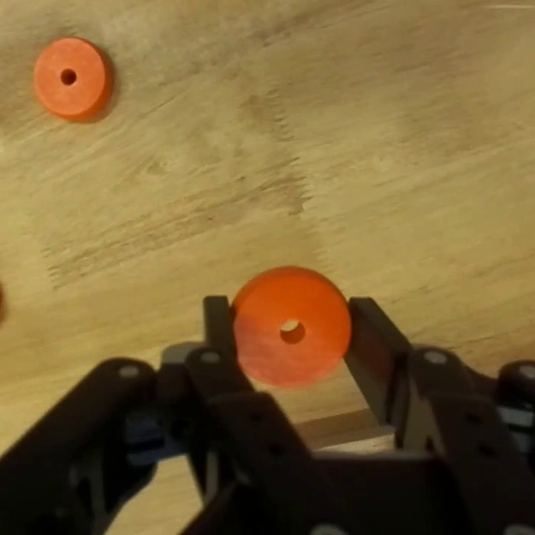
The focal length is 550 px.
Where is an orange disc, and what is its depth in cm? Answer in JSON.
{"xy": [291, 309], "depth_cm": 16.1}
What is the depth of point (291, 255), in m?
0.256
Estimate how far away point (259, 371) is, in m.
0.164
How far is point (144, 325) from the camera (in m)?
0.271
